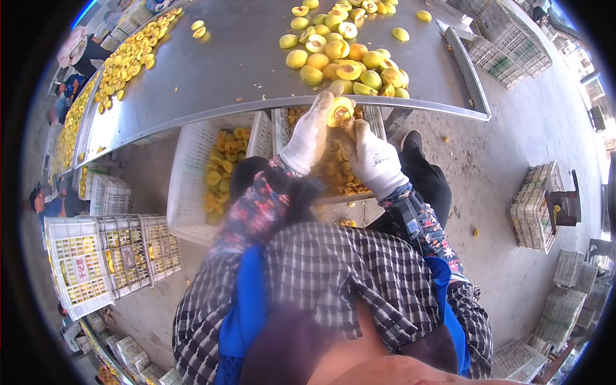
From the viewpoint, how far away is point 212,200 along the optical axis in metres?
0.823

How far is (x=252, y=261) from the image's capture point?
0.800 feet

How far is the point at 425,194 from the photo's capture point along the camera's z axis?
36.8 cm

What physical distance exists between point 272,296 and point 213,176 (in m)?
0.735

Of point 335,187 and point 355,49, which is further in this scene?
point 335,187

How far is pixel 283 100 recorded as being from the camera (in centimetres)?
41.2

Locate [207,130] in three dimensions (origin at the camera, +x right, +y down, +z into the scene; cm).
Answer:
(-55.5, -31.0, 77.3)

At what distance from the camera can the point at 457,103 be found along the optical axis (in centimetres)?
43.9

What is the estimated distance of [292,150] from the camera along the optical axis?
291 mm

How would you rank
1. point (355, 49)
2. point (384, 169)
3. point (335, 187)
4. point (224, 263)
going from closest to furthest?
point (224, 263) < point (384, 169) < point (355, 49) < point (335, 187)

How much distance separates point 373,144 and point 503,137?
3.779 feet

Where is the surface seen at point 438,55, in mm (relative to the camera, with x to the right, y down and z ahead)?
(386, -480, 461)

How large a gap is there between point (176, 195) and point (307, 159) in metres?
0.677

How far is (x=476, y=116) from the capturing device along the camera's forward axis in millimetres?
384

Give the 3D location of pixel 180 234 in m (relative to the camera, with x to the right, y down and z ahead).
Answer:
(-0.542, 0.143, 0.586)

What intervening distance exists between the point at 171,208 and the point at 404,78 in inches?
36.75

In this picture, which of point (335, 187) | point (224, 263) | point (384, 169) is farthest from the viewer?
point (335, 187)

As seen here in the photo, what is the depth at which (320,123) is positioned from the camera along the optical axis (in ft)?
0.920

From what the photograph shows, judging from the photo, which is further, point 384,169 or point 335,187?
point 335,187

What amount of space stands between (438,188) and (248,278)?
0.390 m

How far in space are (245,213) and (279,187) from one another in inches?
2.92

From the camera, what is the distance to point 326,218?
0.825 meters
